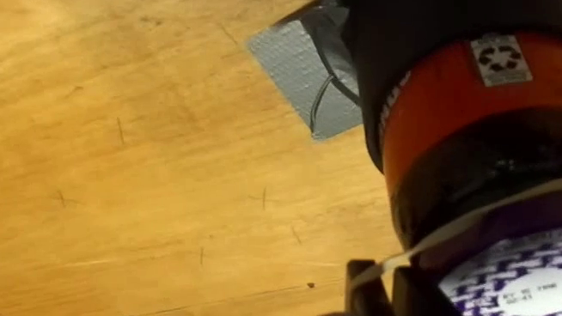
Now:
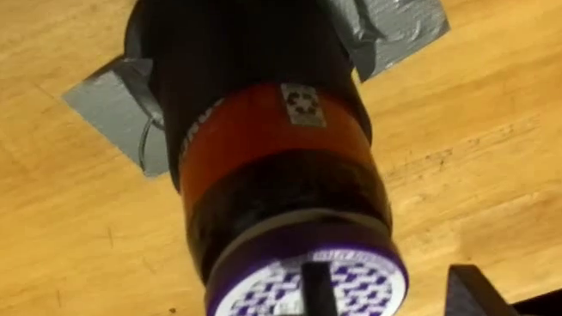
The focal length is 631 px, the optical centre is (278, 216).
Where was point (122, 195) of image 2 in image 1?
[284, 156]
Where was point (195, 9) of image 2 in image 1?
out of view
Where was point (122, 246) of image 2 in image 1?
[273, 210]
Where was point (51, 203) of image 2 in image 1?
[212, 157]
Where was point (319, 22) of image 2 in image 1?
out of view
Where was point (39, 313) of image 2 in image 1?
[179, 269]
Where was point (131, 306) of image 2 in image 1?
[270, 274]
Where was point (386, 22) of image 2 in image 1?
out of view
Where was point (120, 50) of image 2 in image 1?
out of view
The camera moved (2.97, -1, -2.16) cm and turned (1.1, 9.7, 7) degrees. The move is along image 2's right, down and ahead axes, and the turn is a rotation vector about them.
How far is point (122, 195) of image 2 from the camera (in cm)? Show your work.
Same point in image 1: (284, 156)
Lens distortion: small
Corrected for the turn = (284, 156) rotated by (-1.1, -9.7, -7) degrees = (170, 174)
Parallax in x = 170 - 122 = 48 px
Pixels from centre = 170 - 278 = -108 px
Depth = (focal length * move right - pixels from centre * move ahead) / parallax = (631 * 2.97 - (-108) * (-2.16)) / 48 = (1874.07 - 233.28) / 48 = 1640.79 / 48 = 34.2 cm
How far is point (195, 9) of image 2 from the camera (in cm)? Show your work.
Same point in image 1: out of view, so can't triangulate
Estimated depth ~ 23.9 cm
